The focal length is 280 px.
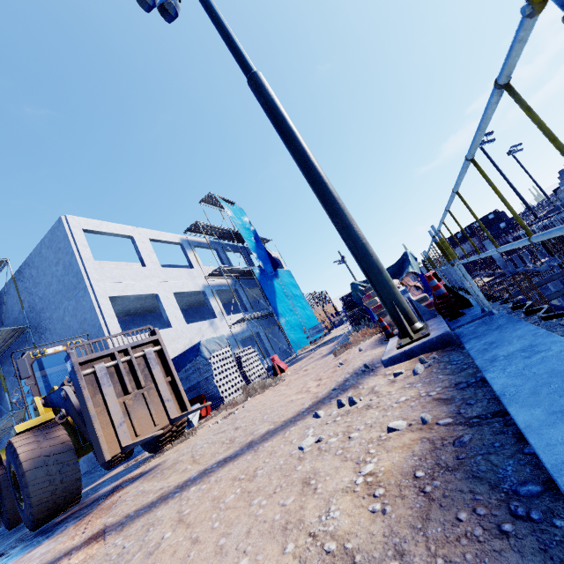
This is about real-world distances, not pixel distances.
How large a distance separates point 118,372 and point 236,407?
14.6ft

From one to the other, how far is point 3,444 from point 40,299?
10.0 m

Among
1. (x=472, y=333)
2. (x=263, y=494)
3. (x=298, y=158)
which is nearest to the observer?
(x=263, y=494)

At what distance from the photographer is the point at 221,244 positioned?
25.3 m

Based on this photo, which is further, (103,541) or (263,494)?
(103,541)

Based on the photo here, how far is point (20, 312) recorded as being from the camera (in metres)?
16.0

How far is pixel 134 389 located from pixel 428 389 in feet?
19.4

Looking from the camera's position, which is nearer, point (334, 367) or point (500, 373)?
point (500, 373)

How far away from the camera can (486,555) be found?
972 millimetres

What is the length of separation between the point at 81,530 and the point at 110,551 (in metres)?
1.91

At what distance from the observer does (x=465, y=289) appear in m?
7.65

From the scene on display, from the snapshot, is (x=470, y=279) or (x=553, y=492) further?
(x=470, y=279)

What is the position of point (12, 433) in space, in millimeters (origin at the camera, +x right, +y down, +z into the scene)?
(-6164, 3461, 6457)

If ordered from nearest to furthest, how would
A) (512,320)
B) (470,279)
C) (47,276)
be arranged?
(512,320) → (470,279) → (47,276)

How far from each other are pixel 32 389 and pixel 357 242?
9.63 meters

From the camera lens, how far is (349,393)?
3.72 m

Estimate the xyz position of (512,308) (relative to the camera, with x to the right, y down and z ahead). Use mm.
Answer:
(3026, 353, 3703)

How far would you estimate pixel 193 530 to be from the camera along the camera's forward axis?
2264mm

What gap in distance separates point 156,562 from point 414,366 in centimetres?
304

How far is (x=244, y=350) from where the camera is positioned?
13211mm

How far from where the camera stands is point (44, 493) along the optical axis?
5.48m

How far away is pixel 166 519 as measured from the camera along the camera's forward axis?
2771 millimetres

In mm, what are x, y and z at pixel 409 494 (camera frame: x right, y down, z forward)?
(640, 1070, 1418)
